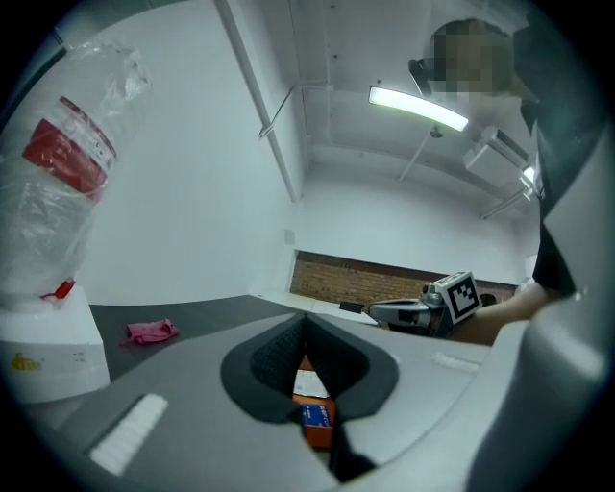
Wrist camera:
Need depth of the spot at (324, 245) from the camera.
a: 200.7 centimeters
b: 108.5 centimeters
c: 371.5 centimeters
-> a
Estimate how far from the lens the spot at (324, 244) is.
a: 137.5 centimeters
b: 201.1 centimeters
-> b
Tell me the distance from the viewpoint to the spot at (356, 318).
a: 333.8 centimeters
b: 116.8 centimeters
c: 197.5 centimeters
-> b
which of the spot at (283, 286) and the spot at (194, 196) does the camera see from farther away
a: the spot at (283, 286)
b: the spot at (194, 196)
-> a
What depth would a depth sensor at the camera report for the spot at (249, 339)?
a: 48.4 centimeters
b: 6.3 centimeters
c: 12.4 centimeters
d: 24.5 centimeters
-> b
Looking at this photo, what's the depth of the spot at (275, 304)?
a: 55.4 centimeters
b: 13.0 centimeters
c: 114.3 centimeters
d: 26.9 centimeters
-> c
How far does the spot at (356, 318) sit from the spot at (324, 245)?
a: 76.5 centimeters
b: 107.4 centimeters
-> b
Could you tell me how far apart the spot at (283, 286) and the spot at (275, 304) really are?
a: 73.5 centimeters
b: 45.7 centimeters
c: 118.4 centimeters
-> a
